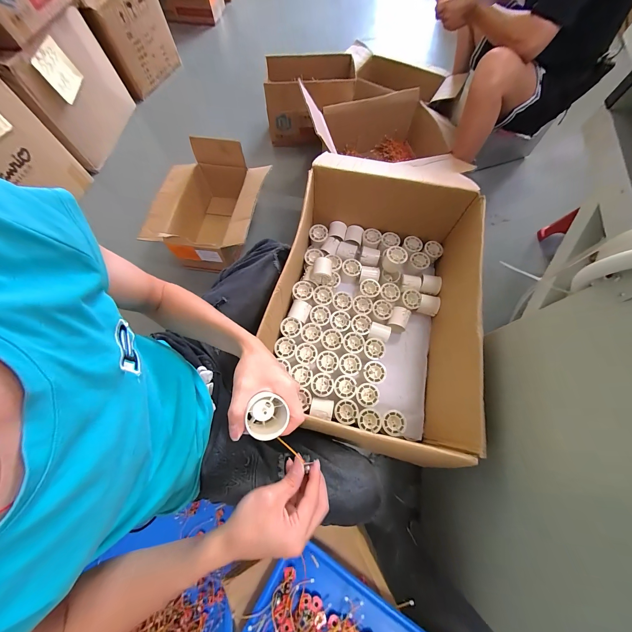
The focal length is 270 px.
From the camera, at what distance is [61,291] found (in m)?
0.220

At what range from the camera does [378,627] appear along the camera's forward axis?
0.434 meters

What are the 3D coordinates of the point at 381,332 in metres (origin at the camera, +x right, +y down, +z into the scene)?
(0.172, 0.042, 0.691)

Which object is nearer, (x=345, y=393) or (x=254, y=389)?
(x=254, y=389)

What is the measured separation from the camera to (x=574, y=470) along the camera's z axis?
604mm

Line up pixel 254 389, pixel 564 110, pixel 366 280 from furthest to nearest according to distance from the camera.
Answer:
pixel 564 110 → pixel 366 280 → pixel 254 389

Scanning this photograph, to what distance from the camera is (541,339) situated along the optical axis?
727 millimetres

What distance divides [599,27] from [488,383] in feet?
3.650

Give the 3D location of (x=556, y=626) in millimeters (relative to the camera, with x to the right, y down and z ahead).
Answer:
(431, 557, 475)

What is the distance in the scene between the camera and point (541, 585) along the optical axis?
0.529 meters

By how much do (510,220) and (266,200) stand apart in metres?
1.065

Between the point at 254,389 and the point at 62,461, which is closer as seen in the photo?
the point at 62,461

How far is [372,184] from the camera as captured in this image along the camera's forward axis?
2.191 feet

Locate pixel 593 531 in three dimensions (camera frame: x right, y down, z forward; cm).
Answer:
(56.0, 43.5, 53.5)

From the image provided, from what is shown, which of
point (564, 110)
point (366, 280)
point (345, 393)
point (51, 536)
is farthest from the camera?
point (564, 110)

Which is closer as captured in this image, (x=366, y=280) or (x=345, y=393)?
(x=345, y=393)

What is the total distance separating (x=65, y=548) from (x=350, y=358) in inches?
21.27

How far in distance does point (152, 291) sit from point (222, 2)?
2.439m

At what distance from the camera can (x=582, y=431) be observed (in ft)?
2.042

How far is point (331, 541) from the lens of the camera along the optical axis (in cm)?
49.2

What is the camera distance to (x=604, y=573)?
490 millimetres

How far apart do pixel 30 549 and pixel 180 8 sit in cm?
261.5

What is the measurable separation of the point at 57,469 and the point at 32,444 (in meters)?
0.031
